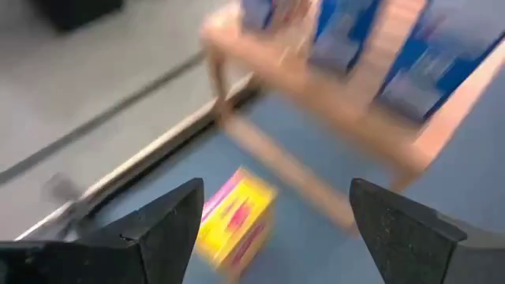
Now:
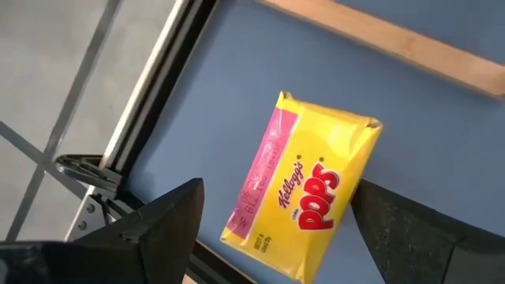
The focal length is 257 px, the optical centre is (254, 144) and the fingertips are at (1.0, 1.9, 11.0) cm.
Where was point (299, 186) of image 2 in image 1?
[233, 209]
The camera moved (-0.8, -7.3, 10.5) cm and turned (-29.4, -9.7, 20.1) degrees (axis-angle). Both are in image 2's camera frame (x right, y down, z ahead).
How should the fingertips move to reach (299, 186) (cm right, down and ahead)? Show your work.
Same point in image 1: (233, 209)
Lens distortion: small
With the camera's turn undone = (233, 209) rotated by (29.4, 9.7, -20.1) degrees = (277, 72)
Disparity in y = 72 - 186 = -114 px
Pixels from centre = 72 - 144 = -72 px
Depth = (focal length * move down - pixels from centre * move ahead) / disparity = (257 * (-7.3) - (-72) * 10.5) / (-114) = (-1876.1 - (-756)) / (-114) = -1120.1 / (-114) = 9.8 cm
Right of the camera = (x - centre x) * depth / focal length = (299 - 254) * 9.8 / 257 = 1.7 cm
Down from the camera = (y - centre y) * depth / focal length = (186 - 144) * 9.8 / 257 = 1.6 cm
Offset = (right, down, depth) - fingertips = (1.7, 1.6, 9.8) - (1.0, 1.9, 11.0) = (0.7, -0.3, -1.2) cm
Between the fingers? yes
